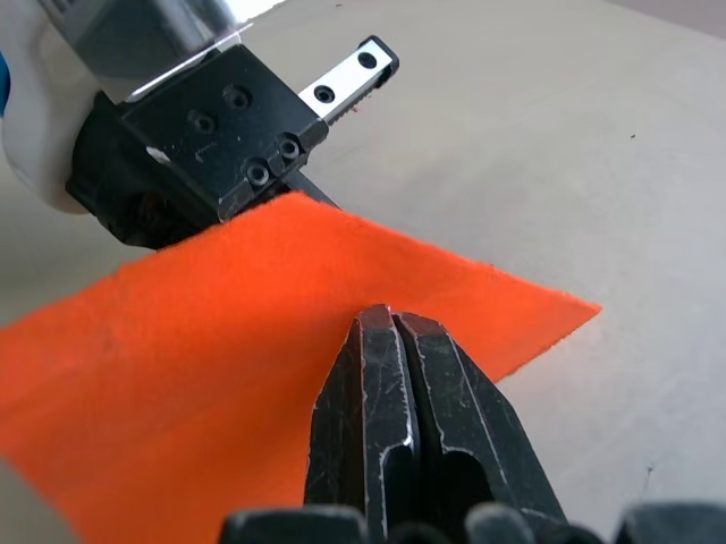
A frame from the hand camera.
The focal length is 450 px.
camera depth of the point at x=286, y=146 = 10.7 centimeters
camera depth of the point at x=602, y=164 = 18.5 centimeters
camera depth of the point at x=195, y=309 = 9.9 centimeters
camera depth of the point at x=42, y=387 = 9.3 centimeters
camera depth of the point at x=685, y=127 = 19.3 centimeters
